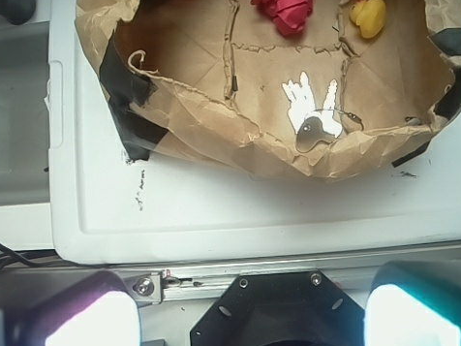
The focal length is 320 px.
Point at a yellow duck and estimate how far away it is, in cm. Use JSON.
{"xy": [367, 14], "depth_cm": 26.7}
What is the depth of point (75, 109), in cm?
28.8
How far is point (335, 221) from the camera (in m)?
0.280
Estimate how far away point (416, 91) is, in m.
0.278
